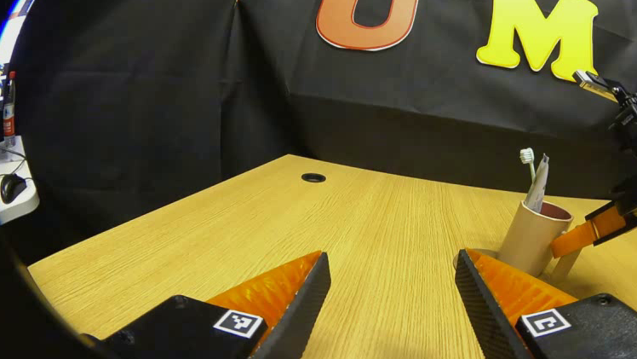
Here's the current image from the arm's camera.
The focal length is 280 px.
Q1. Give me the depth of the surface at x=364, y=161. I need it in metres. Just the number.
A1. 0.687

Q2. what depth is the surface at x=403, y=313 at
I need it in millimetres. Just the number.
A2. 233

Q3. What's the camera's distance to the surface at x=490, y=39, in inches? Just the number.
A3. 18.8

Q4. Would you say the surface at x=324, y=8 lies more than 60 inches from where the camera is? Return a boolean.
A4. false

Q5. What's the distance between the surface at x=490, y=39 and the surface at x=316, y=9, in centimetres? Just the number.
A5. 47.5

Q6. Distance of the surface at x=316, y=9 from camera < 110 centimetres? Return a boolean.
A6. true

